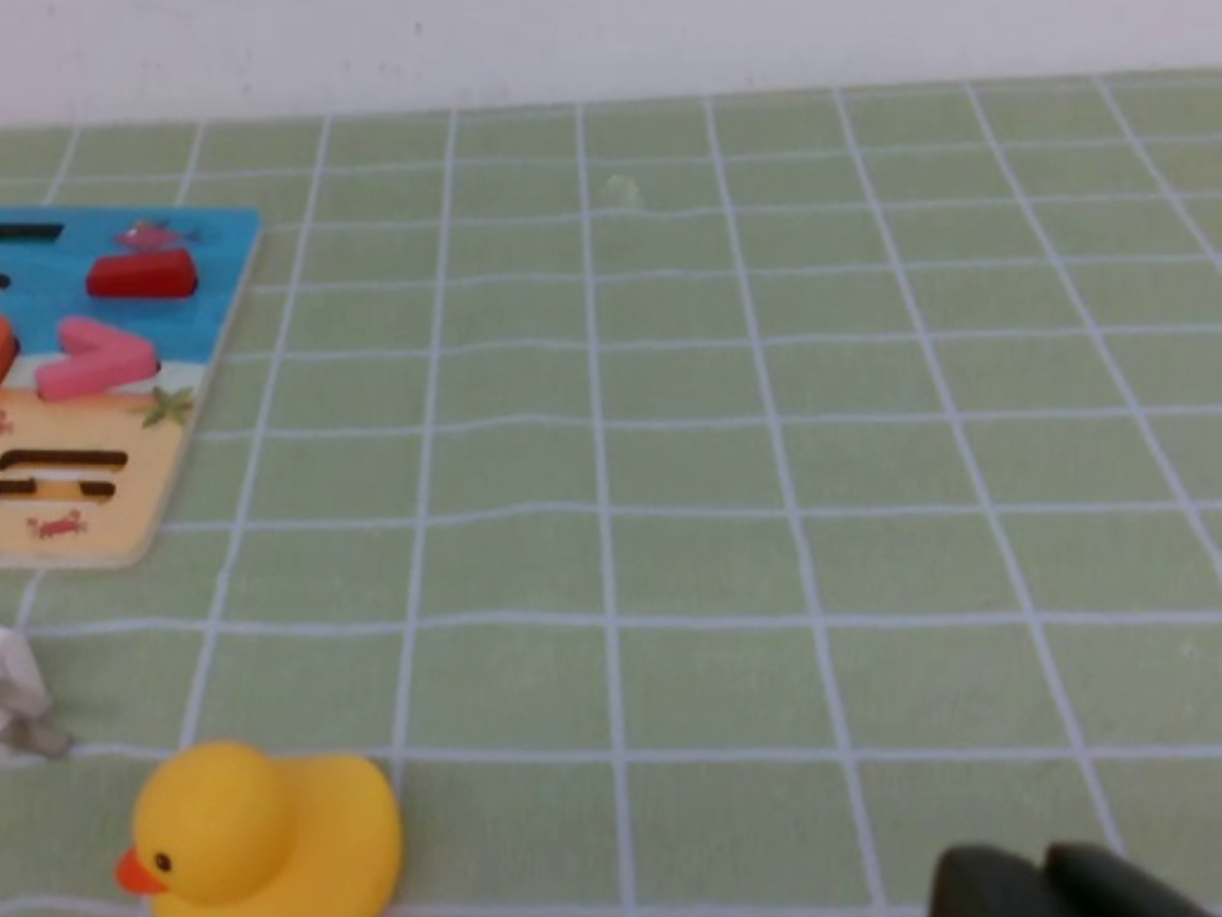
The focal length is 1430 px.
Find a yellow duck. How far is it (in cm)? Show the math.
Pixel: (266, 856)
Opposite edges: (131, 850), (394, 881)
Apparent span = sqrt((394 - 131)^2 + (881 - 850)^2) = 265 px
Physical span: about 5.3 cm
Distance from the camera = focal length * physical span / apparent span = 1430 * 5.3 / 265 = 28.6 cm
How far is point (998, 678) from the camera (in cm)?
33.5
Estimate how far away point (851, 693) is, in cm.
33.4
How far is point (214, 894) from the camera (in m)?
0.272
